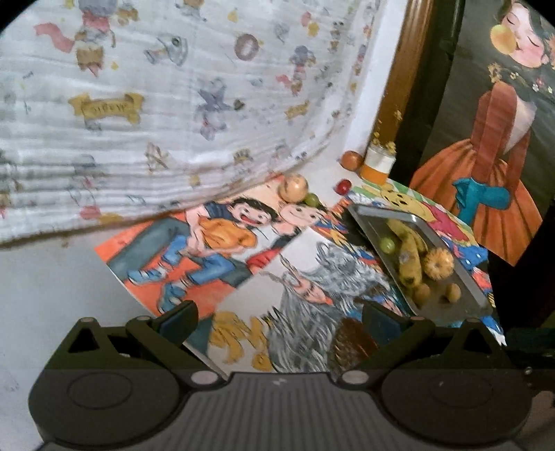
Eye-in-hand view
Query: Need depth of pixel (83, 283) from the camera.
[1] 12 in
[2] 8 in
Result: 2
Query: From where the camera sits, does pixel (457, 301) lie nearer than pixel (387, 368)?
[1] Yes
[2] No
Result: 2
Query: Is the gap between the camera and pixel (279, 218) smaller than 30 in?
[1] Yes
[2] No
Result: 1
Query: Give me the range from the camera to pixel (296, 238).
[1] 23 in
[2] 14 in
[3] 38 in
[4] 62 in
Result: 2
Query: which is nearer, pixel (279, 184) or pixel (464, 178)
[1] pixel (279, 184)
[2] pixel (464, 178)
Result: 1
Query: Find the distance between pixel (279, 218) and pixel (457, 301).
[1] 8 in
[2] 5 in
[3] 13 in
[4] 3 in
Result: 3
